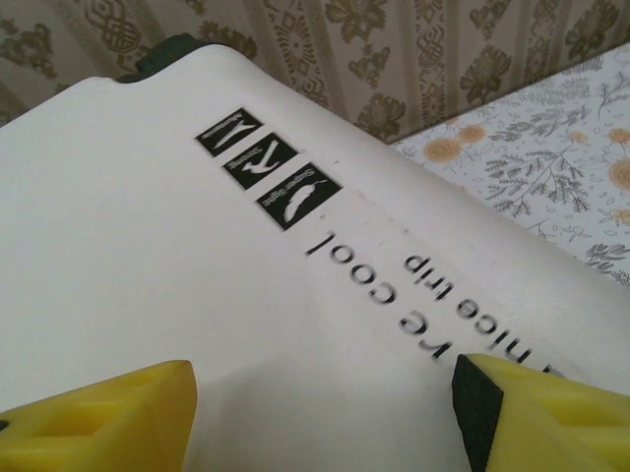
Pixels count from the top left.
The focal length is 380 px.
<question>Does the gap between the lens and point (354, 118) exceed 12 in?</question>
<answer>Yes</answer>
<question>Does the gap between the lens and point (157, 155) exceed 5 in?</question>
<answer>Yes</answer>
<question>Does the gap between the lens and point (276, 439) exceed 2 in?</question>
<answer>Yes</answer>
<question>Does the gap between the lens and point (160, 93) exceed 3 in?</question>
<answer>Yes</answer>
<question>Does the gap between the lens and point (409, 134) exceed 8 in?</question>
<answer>Yes</answer>
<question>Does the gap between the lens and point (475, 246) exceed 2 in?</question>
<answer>Yes</answer>
